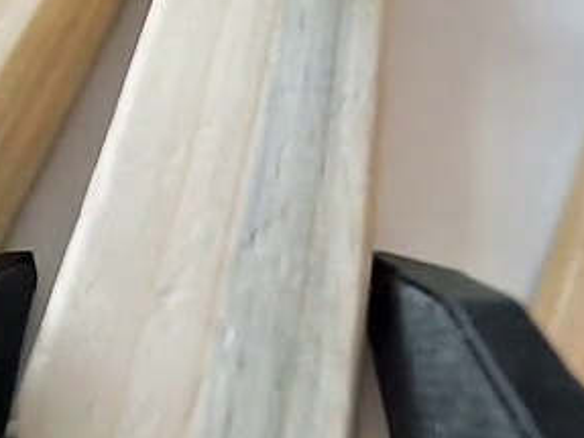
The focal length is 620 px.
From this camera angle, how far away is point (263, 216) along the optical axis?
8.6 cm

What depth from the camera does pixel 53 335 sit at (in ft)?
0.25

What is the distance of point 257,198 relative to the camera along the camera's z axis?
8.7 cm

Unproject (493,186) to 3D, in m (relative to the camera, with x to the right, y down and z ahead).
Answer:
(0.034, -0.006, 0.112)

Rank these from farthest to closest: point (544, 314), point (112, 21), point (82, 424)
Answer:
point (112, 21)
point (544, 314)
point (82, 424)

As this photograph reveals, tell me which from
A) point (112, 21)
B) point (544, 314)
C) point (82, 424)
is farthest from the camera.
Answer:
point (112, 21)

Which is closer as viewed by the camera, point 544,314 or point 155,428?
point 155,428

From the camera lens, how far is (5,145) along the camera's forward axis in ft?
0.29

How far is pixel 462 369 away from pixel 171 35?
6.7 cm

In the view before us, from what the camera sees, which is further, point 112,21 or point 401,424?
point 112,21

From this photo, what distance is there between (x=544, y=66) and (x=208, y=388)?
0.09 metres

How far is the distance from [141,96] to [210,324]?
0.127ft

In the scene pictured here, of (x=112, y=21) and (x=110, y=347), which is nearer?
(x=110, y=347)

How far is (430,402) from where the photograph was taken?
7.6 cm

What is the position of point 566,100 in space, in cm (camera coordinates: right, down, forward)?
(5.0, -2.2, 12.3)

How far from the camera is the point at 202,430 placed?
7.1 cm

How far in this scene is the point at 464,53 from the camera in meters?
0.13

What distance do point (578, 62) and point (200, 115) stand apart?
0.08 m

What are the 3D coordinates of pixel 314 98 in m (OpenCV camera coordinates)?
(0.003, -0.018, 0.096)

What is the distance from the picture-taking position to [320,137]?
0.304 feet

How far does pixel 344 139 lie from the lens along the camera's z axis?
9.3 cm

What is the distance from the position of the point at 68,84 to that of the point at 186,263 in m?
0.05

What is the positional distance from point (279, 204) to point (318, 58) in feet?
0.09
